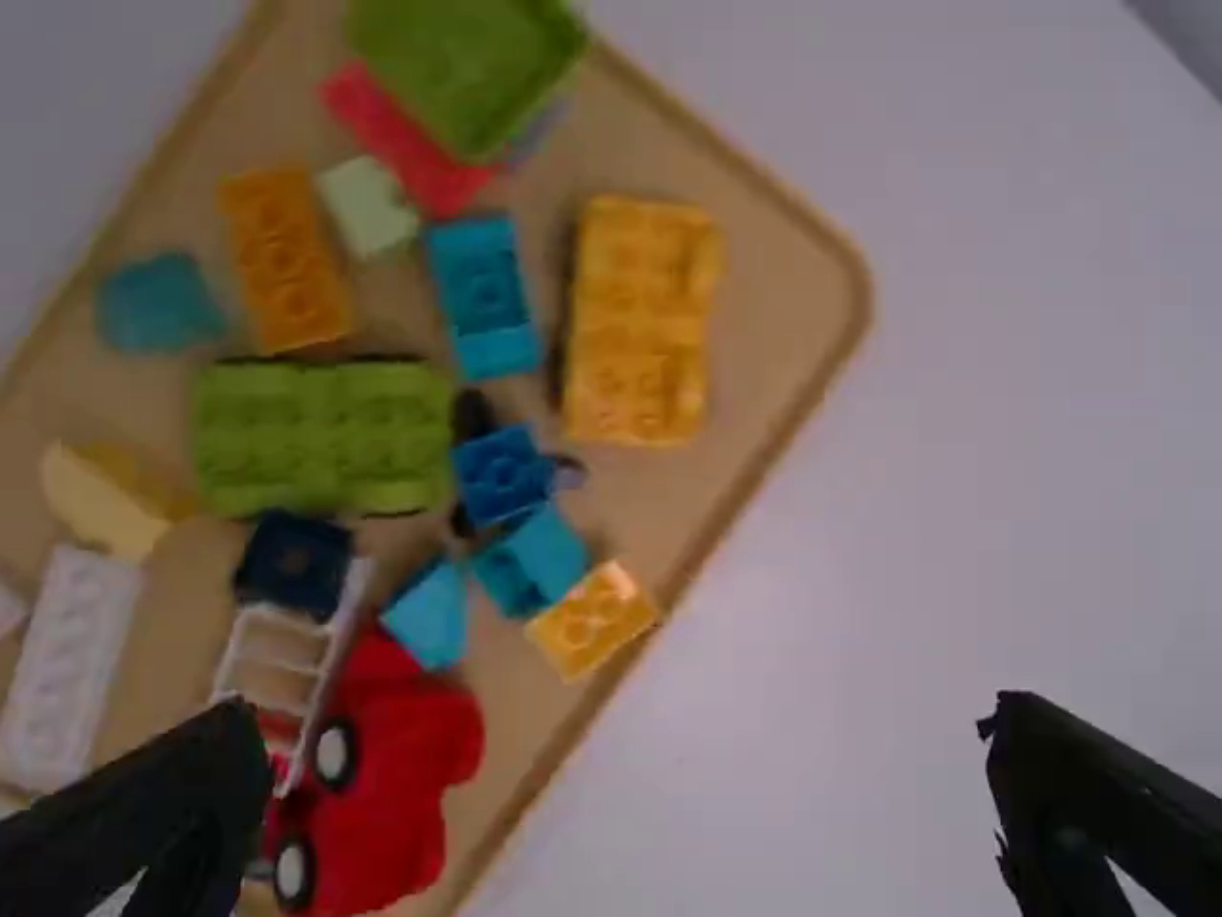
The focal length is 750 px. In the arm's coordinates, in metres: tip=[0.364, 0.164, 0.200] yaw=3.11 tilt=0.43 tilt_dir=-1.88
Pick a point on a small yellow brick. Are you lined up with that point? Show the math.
Small yellow brick: at (594, 616)
Where the gripper would land: (565, 527)
Offset right in the image: about 0.011 m
Offset up in the image: about -0.036 m
Image right, in the arm's axes = (cos(yaw), sin(yaw)) = (cos(3.11), sin(3.11)) = (-1.000, 0.032)
Image up, in the arm's axes = (-sin(yaw), cos(yaw)) = (-0.032, -1.000)
Move = offset right * image right + offset up * image up = 0.011 * (-1.000, 0.032) + (-0.036) * (-0.032, -1.000) = (-0.010, 0.036) m
Goal = tip + move = (0.364, 0.164) + (-0.010, 0.036) = (0.354, 0.200) m
Distance to move = sqrt((-0.010)^2 + 0.036^2) = 0.037 m
Lined up (within 0.02 m)? 0.037 >= 0.02, so no
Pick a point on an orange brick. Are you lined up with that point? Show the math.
Orange brick: at (289, 260)
Where the gripper would land: (565, 527)
Offset right in the image: about -0.102 m
Offset up in the image: about 0.104 m
Image right, in the arm's axes = (cos(yaw), sin(yaw)) = (cos(3.11), sin(3.11)) = (-1.000, 0.032)
Image up, in the arm's axes = (-sin(yaw), cos(yaw)) = (-0.032, -1.000)
Move = offset right * image right + offset up * image up = -0.102 * (-1.000, 0.032) + 0.104 * (-0.032, -1.000) = (0.099, -0.107) m
Goal = tip + move = (0.364, 0.164) + (0.099, -0.107) = (0.463, 0.057) m
Distance to move = sqrt(0.099^2 + (-0.107)^2) = 0.146 m
Lined up (within 0.02 m)? 0.146 >= 0.02, so no
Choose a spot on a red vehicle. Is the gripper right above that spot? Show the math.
Red vehicle: at (392, 772)
Where the gripper would land: (565, 527)
Offset right in the image: about -0.065 m
Offset up in the image: about -0.085 m
Image right, in the arm's axes = (cos(yaw), sin(yaw)) = (cos(3.11), sin(3.11)) = (-1.000, 0.032)
Image up, in the arm's axes = (-sin(yaw), cos(yaw)) = (-0.032, -1.000)
Move = offset right * image right + offset up * image up = -0.065 * (-1.000, 0.032) + (-0.085) * (-0.032, -1.000) = (0.068, 0.083) m
Goal = tip + move = (0.364, 0.164) + (0.068, 0.083) = (0.432, 0.247) m
Distance to move = sqrt(0.068^2 + 0.083^2) = 0.107 m
Lined up (within 0.02 m)? 0.107 >= 0.02, so no
